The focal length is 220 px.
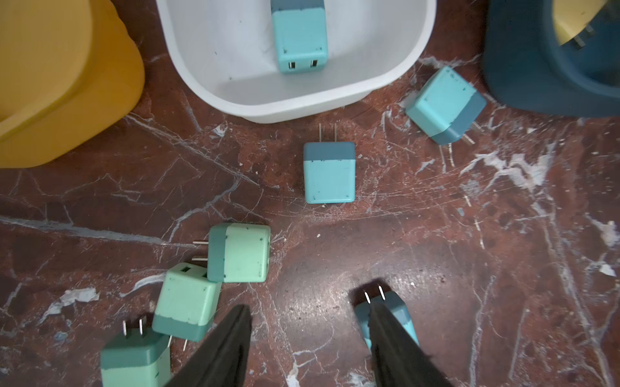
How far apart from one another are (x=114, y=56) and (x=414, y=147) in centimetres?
23.8

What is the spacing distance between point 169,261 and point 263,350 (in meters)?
0.114

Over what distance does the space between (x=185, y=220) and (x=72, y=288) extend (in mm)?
113

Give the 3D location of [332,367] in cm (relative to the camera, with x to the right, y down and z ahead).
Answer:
(2.2, 15.3, 20.2)

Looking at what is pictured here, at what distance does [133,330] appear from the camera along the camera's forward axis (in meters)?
0.185

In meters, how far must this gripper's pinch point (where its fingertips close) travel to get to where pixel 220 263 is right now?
0.100

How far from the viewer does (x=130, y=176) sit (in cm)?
18.9

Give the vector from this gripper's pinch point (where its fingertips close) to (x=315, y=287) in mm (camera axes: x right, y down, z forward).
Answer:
(6, 31, 104)

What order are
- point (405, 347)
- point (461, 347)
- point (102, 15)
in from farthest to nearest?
1. point (461, 347)
2. point (102, 15)
3. point (405, 347)

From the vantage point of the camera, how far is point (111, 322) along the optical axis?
0.192 meters

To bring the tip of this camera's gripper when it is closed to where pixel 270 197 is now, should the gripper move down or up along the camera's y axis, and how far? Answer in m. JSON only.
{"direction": "up", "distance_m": 0.046}

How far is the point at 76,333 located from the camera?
0.190m

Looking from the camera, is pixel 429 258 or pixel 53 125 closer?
pixel 53 125

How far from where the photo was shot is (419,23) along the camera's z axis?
0.447 feet

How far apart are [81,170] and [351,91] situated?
233mm

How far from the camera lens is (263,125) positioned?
0.193 m

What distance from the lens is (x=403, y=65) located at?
0.132 metres

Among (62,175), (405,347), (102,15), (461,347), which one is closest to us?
(405,347)

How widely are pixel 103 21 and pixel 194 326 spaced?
0.670 feet

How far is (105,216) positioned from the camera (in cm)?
18.9

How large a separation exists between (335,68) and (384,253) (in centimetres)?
16.2

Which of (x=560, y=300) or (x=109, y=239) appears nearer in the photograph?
(x=109, y=239)

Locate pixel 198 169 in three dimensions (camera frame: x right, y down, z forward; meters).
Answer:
(-0.097, -0.019, 0.192)

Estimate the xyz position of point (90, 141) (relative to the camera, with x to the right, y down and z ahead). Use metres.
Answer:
(-0.188, -0.041, 0.187)

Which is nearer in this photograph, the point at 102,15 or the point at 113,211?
the point at 102,15

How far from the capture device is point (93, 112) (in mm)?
153

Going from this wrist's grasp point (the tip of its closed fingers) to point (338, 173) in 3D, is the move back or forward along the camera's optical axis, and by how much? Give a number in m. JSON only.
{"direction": "forward", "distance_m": 0.076}
